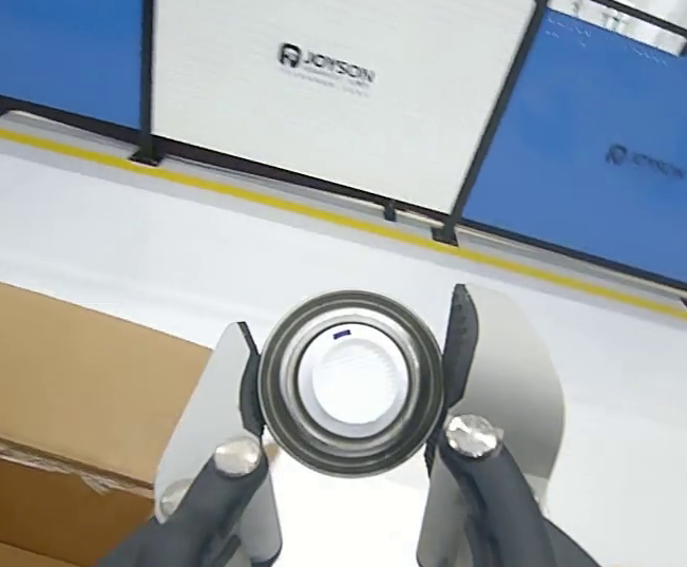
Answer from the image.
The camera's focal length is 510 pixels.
pixel (591,10) z distance from camera	2.00 m
pixel (354,174) / pixel (202,62) distance	0.79 m
pixel (160,46) depth value	2.14 m
pixel (89,232)/pixel (354,174) closer to camera	pixel (89,232)
distance from pixel (591,10) to pixel (89,232)	2.11 m
pixel (202,62) observed depth	2.17 m
pixel (116,155) range from camera	2.34 m
pixel (191,29) camera range	2.09 m
